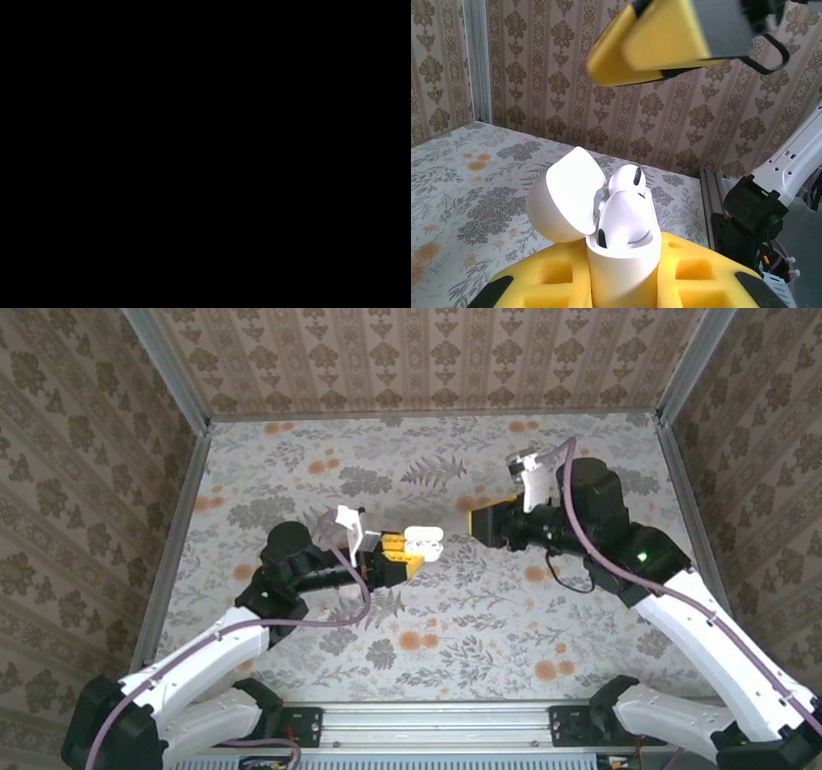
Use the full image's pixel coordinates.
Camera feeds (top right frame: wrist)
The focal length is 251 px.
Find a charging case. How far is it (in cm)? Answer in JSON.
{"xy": [623, 272], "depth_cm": 6.1}
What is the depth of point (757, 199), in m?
0.399
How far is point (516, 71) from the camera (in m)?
0.758
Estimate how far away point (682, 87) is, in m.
0.672
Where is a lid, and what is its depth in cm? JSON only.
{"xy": [561, 205], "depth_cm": 6.2}
